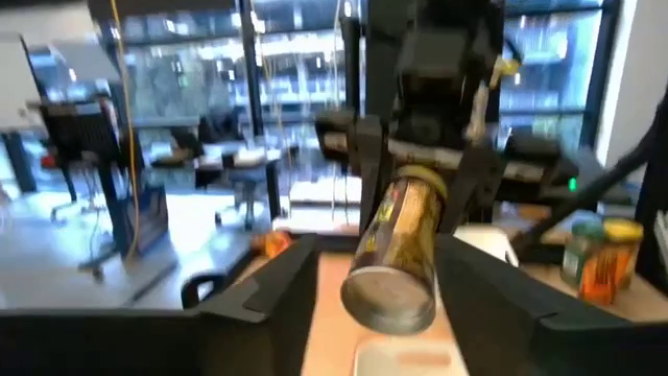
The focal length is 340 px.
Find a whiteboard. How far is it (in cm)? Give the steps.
Location: (19, 119)
Edge pixels: (21, 41), (21, 130)
Apparent size = 130 − 41 = 89 px
True size ≈ 80.3 cm
Depth = focal length × true size / apparent size = 340 × 80.3 / 89 = 306.8 cm
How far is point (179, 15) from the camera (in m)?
3.06
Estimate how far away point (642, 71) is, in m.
2.61
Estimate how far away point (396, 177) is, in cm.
23.5
